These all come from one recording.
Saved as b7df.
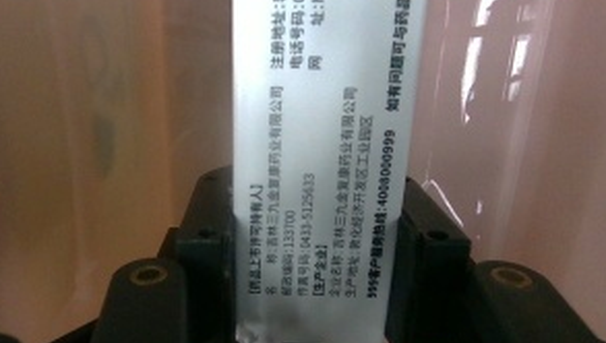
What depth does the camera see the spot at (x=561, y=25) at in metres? Roughly 0.175 meters.
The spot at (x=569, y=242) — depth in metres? Roughly 0.206 meters.
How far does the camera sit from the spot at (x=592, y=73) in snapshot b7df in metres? Close to 0.177 meters.
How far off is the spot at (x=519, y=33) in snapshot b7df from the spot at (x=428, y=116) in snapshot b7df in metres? My estimate is 0.043 meters.
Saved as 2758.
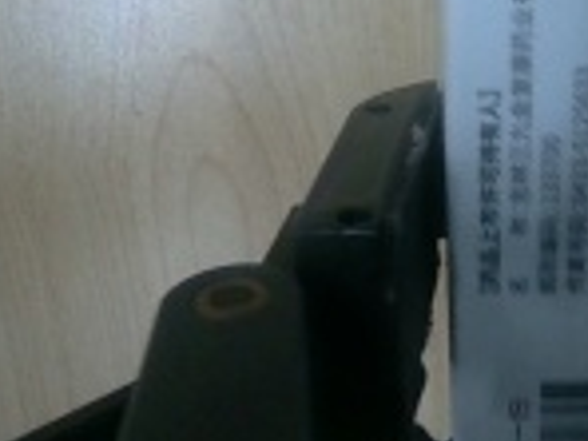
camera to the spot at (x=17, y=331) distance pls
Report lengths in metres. It's about 0.207 meters away.
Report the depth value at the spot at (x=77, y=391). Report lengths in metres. It's about 0.212 meters away.
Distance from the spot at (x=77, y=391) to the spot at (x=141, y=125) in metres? Close to 0.066 meters.
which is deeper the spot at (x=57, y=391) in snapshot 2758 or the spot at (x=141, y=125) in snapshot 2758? The more distant is the spot at (x=57, y=391) in snapshot 2758.
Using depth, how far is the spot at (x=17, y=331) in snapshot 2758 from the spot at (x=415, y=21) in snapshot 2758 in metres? Roughly 0.109 meters.
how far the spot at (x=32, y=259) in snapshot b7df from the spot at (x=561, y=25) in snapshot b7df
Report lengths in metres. Around 0.239 meters.
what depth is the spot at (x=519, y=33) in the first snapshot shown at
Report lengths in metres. Looks like 0.177 meters.
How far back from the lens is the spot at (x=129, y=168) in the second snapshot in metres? 0.187 meters.
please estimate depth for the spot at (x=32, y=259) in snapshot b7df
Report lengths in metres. Roughly 0.195 meters from the viewpoint.
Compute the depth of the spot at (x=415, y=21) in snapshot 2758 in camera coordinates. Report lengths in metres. Its depth is about 0.165 meters.
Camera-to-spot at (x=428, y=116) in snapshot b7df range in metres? Looks like 0.185 meters.
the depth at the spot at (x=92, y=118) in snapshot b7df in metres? It's 0.176 meters away.
